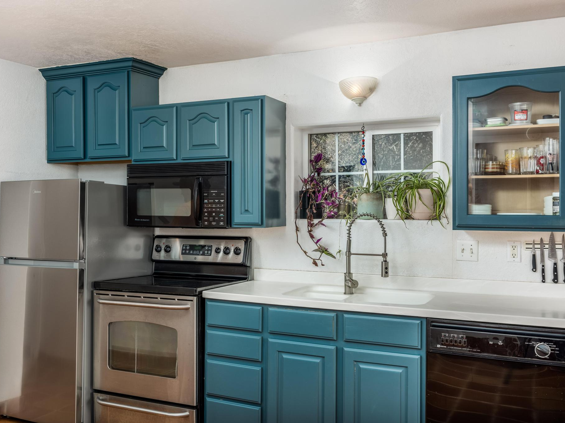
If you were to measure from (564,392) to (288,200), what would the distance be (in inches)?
69.4

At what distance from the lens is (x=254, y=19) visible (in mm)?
2626

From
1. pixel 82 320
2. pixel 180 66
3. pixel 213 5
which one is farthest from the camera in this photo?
pixel 180 66

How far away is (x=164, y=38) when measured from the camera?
9.48 feet

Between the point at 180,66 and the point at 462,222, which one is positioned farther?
the point at 180,66

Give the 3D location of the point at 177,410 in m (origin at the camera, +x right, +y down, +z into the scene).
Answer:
(-0.57, 1.08, 2.78)

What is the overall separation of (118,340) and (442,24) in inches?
97.7

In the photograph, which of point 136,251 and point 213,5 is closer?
point 213,5

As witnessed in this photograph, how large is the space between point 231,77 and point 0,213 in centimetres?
171

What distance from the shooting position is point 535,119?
2462mm

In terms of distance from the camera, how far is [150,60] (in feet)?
10.9

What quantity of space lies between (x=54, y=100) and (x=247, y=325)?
6.91 feet

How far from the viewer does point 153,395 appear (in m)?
2.83

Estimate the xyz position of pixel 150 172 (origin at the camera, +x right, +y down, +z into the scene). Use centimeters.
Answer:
(-82, -24, 320)

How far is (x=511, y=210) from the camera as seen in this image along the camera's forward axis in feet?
8.22

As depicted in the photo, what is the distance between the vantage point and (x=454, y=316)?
2.27 m

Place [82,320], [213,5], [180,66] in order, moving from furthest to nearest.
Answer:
[180,66]
[82,320]
[213,5]

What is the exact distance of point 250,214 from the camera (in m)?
2.98

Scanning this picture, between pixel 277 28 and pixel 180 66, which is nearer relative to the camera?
pixel 277 28

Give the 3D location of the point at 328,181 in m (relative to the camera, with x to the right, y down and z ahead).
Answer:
(0.29, -0.19, 3.27)

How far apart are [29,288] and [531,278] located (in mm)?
2851

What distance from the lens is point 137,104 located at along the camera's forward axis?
3.32 meters

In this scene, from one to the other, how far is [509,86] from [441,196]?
2.15 ft
